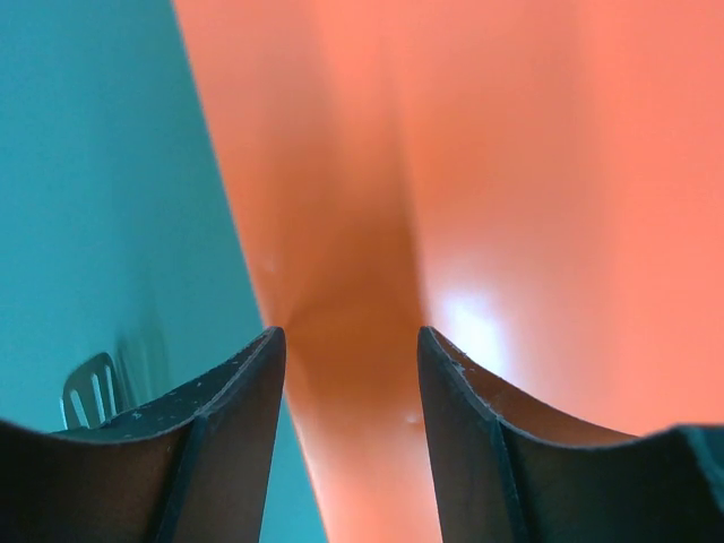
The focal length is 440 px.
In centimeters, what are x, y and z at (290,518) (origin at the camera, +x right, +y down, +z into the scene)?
(-2.8, 9.4, 17.0)

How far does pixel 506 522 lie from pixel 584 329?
0.339 ft

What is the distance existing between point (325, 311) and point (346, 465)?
0.192 feet

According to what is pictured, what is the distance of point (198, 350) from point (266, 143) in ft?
0.251

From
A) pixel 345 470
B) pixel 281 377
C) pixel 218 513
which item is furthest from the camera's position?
pixel 345 470

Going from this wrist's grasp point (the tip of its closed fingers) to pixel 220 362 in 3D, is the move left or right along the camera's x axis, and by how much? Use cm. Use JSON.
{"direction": "left", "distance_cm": 4.7}

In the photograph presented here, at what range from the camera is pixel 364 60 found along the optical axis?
0.457ft

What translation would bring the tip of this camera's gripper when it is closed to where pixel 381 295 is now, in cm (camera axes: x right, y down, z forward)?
(1.0, -1.3, 0.2)

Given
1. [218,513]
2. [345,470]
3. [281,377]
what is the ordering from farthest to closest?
1. [345,470]
2. [281,377]
3. [218,513]

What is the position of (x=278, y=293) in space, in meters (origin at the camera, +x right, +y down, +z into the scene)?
(-0.029, 0.006, 0.153)

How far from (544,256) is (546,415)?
8.1 centimetres

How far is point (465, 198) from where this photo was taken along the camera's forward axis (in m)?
0.145

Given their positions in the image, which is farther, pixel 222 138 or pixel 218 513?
pixel 222 138

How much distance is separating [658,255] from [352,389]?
0.113 m

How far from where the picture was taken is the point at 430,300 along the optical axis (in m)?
0.151

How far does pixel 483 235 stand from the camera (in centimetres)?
14.6

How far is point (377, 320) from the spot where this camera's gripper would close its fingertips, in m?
0.011

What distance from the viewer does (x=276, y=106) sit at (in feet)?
0.469

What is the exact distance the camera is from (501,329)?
0.152m

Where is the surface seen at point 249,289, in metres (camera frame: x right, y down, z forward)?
(-0.039, 0.005, 0.154)

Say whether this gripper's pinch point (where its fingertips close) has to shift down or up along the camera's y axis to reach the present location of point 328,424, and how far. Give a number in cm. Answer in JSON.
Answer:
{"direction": "down", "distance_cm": 3.4}

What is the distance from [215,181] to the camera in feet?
0.487

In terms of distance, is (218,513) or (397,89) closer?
(218,513)

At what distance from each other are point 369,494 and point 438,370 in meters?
0.079

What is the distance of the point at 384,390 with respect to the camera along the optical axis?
15.7 cm

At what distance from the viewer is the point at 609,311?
0.149 meters
